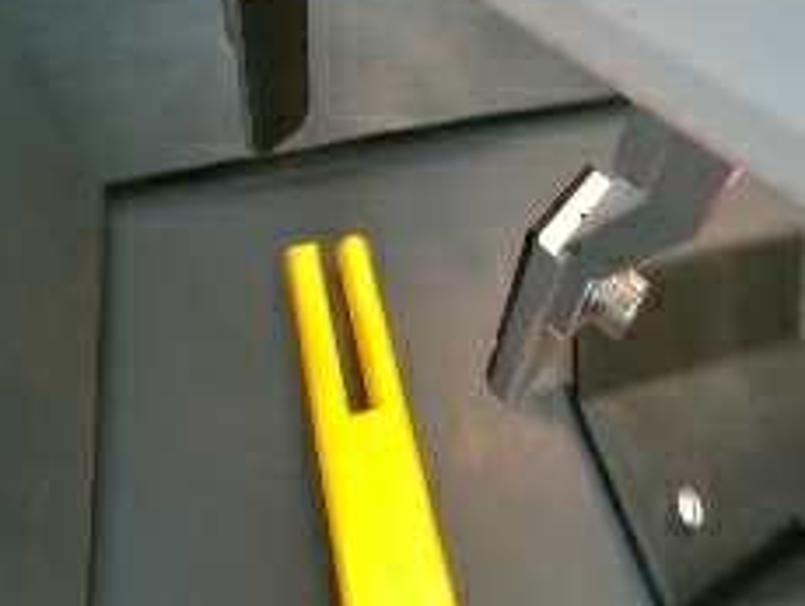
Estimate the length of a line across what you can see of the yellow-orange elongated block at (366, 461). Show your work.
Physical span ≈ 4.0 cm
Endpoints: (319, 469), (419, 454)
Span in the image = √((419 − 319)² + (469 − 454)²) = 101 px
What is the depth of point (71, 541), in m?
0.199
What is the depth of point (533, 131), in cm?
33.5
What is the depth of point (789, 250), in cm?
24.7
